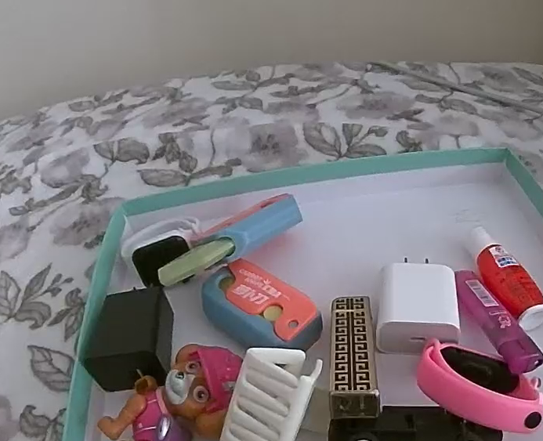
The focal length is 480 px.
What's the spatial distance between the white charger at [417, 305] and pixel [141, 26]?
543 mm
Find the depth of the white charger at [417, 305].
230 mm
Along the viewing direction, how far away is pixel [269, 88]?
528 mm
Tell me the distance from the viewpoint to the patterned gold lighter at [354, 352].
209 mm
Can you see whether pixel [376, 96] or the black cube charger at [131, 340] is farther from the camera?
pixel [376, 96]
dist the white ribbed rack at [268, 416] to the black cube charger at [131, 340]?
95 mm
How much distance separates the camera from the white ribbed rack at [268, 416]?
180 mm
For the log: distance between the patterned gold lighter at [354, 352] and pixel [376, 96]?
338 mm
